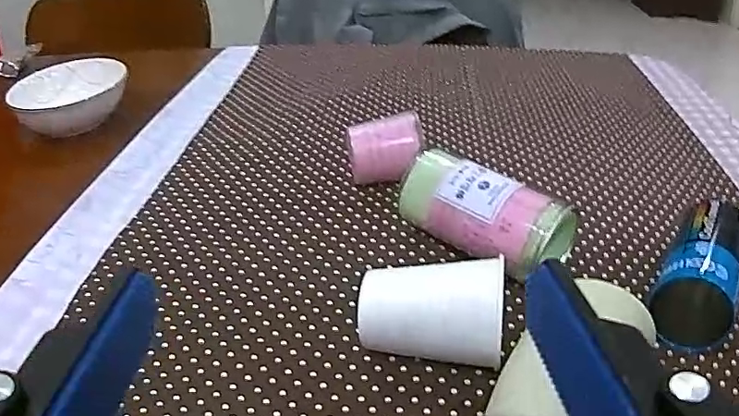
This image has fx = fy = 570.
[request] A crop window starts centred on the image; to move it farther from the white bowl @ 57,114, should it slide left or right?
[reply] right
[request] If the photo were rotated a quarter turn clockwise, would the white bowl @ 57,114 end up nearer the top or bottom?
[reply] top
